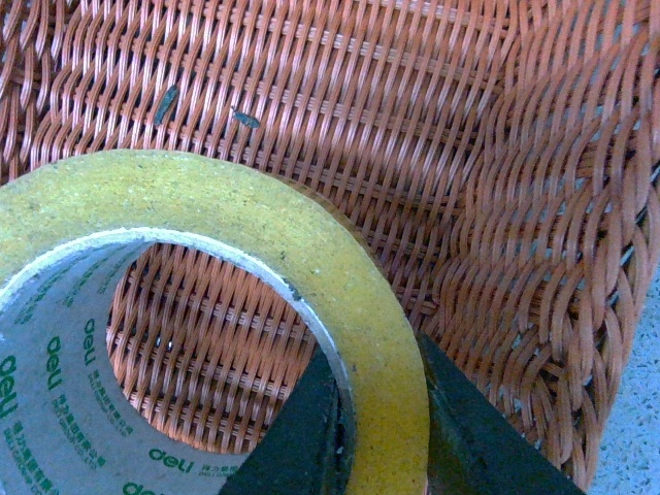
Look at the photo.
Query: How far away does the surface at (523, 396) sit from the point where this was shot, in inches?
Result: Approx. 4.7 inches.
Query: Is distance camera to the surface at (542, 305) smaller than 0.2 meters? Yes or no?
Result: Yes.
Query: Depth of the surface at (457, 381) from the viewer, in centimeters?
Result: Approx. 7.8 centimeters.
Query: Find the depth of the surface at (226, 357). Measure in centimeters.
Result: Approx. 16.1 centimeters.
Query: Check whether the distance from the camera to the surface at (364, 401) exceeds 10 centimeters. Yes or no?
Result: No.
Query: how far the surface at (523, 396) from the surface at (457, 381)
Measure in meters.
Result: Approx. 0.054 meters.
